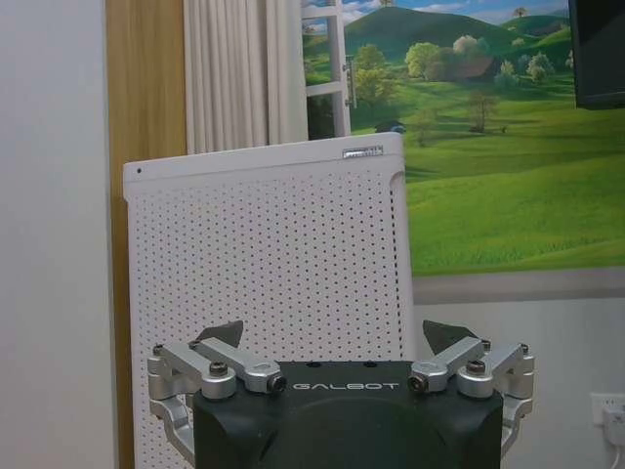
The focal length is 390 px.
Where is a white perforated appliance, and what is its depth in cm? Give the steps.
Position in the image: (283, 238)
Edges: (130, 312), (410, 290)
Apparent size = sqrt((410 - 130)**2 + (312 - 290)**2) = 281 px
Actual size ~ 53.7 cm
Distance from the camera = focal length * actual size / apparent size = 390 * 53.7 / 281 = 74.5 cm
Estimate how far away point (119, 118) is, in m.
0.852
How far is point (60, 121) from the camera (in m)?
0.829
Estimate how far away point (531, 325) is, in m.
1.071
